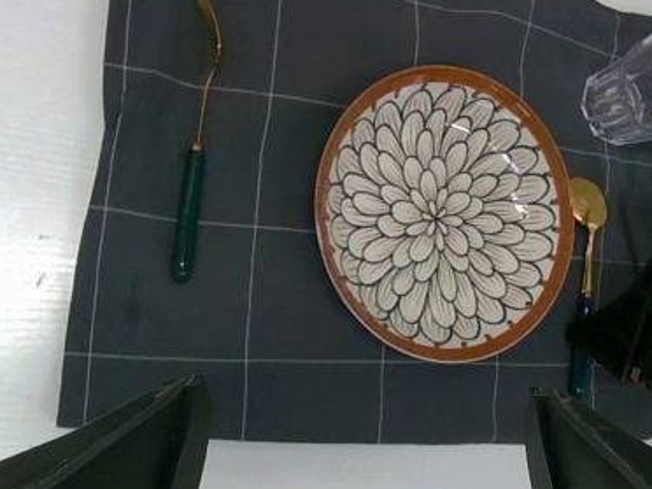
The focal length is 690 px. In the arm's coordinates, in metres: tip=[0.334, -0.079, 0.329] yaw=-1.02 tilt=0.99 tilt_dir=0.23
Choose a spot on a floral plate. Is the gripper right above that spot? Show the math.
Floral plate: at (444, 219)
Going straight down, the gripper lands at: (167, 365)
Gap right in the image: about 0.193 m
Gap up in the image: about 0.107 m
Image right, in the arm's axes = (cos(yaw), sin(yaw)) = (cos(-1.02), sin(-1.02)) = (0.523, -0.852)
Image up, in the arm's axes = (-sin(yaw), cos(yaw)) = (0.852, 0.523)
Move = gap right * image right + gap up * image up = 0.193 * (0.523, -0.852) + 0.107 * (0.852, 0.523) = (0.192, -0.108) m
Target = tip + move = (0.334, -0.079) + (0.192, -0.108) = (0.526, -0.187) m
Length of the move = sqrt(0.192^2 + (-0.108)^2) = 0.220 m
Lined up (within 0.02 m)? 0.220 >= 0.02, so no
